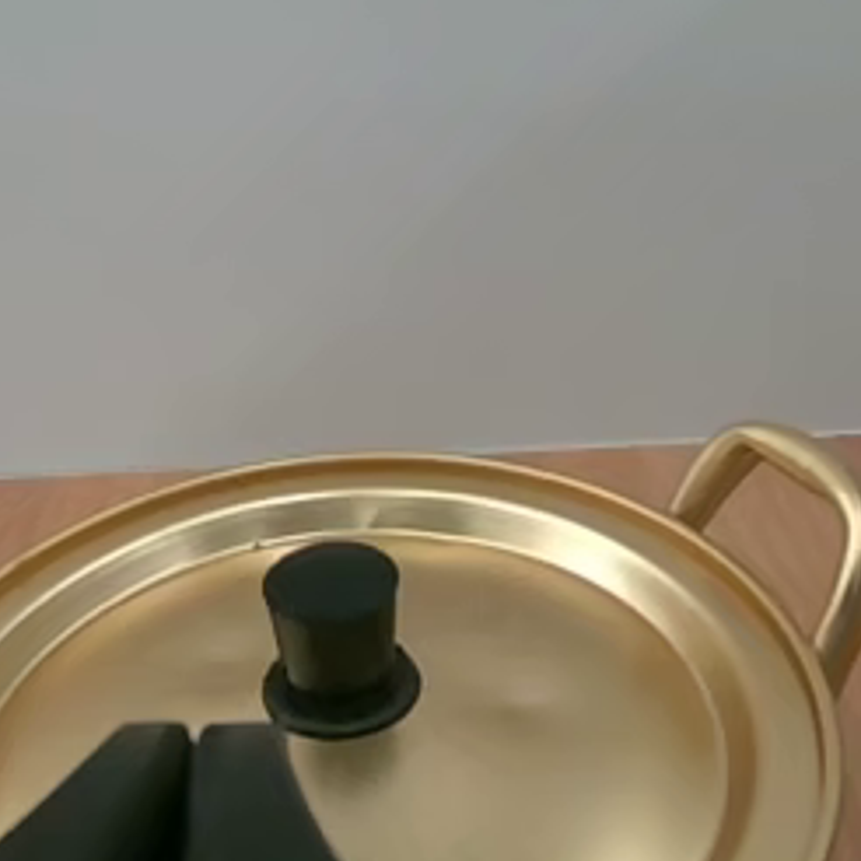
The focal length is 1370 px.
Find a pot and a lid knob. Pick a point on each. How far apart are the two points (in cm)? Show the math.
Pot: pixel (575, 778), depth ≈ 21.3 cm
Lid knob: pixel (341, 680), depth ≈ 21.4 cm
Gap in the image plane ≈ 4.0 cm
Depth gap = 21.4 - 21.3 = 0.1 cm
Straight-line distance = √(gap in the image plane² + depth gap²) = √(4.0² + 0.1²) = 4.0 cm
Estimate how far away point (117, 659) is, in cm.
25.8
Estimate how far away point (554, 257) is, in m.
0.408
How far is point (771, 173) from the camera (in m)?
0.391
